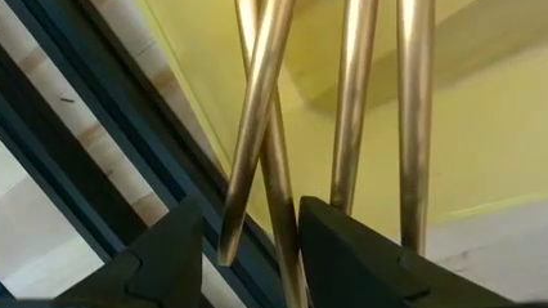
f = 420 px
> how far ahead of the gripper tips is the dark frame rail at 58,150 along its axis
3.5 inches from the fingertips.
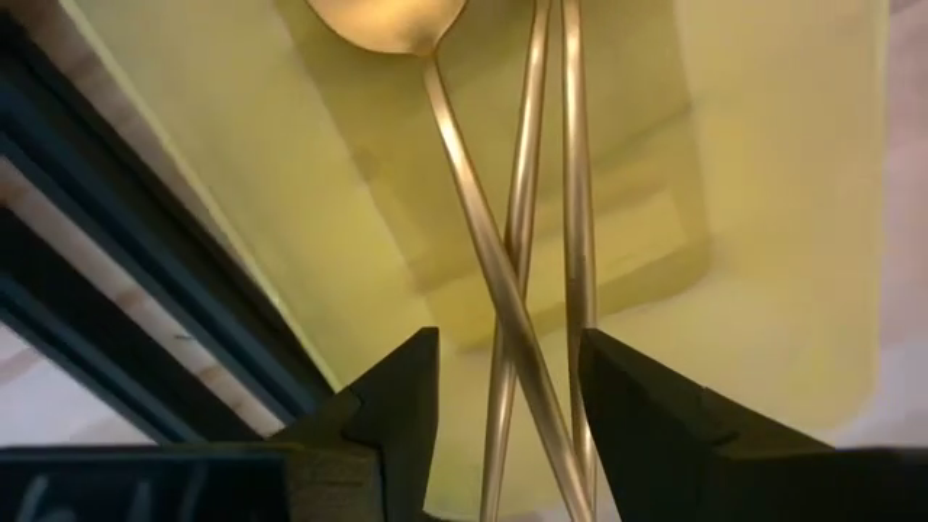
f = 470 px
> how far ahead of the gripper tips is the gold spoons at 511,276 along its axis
0.5 inches from the fingertips.
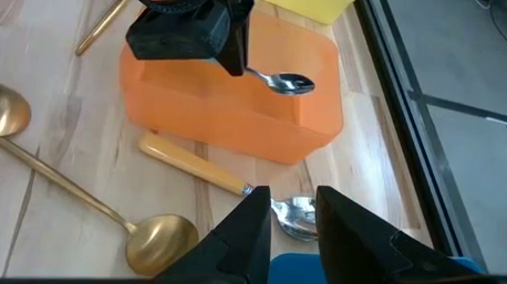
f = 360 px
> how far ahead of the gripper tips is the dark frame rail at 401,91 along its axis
13.9 inches from the fingertips.
